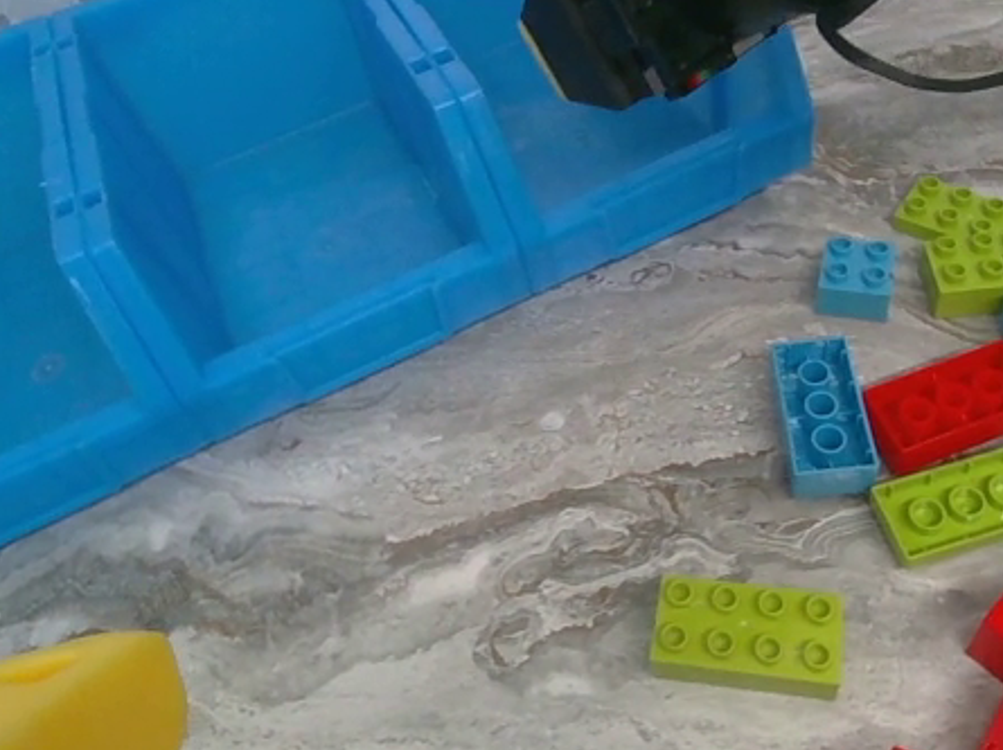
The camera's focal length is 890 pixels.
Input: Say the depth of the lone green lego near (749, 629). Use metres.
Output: 0.304
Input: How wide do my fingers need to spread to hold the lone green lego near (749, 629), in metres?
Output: 0.035
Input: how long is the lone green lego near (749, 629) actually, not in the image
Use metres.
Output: 0.065
